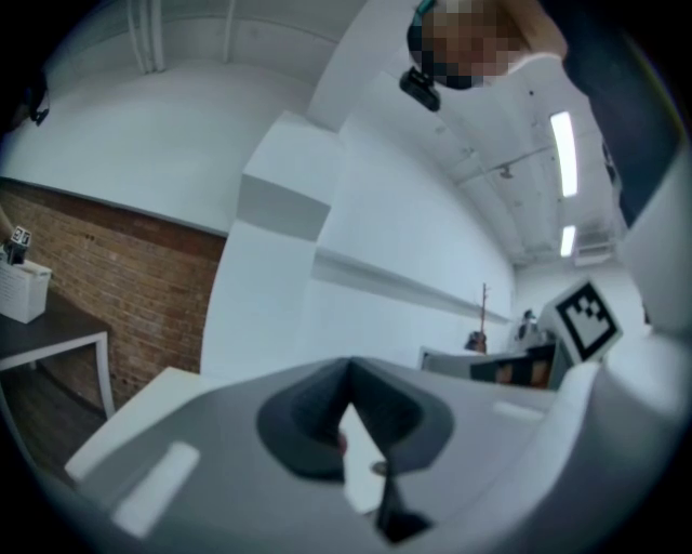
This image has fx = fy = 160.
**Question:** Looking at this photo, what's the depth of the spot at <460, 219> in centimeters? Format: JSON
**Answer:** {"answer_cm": 175.5}

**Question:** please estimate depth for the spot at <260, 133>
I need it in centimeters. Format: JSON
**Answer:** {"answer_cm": 74.5}

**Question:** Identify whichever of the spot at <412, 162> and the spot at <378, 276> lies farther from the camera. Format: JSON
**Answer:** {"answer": "spot at <412, 162>"}

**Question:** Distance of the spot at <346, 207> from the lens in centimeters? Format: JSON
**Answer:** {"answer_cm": 93.1}

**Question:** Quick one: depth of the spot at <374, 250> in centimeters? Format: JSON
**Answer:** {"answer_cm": 98.9}

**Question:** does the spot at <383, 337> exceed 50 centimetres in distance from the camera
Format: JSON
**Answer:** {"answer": true}

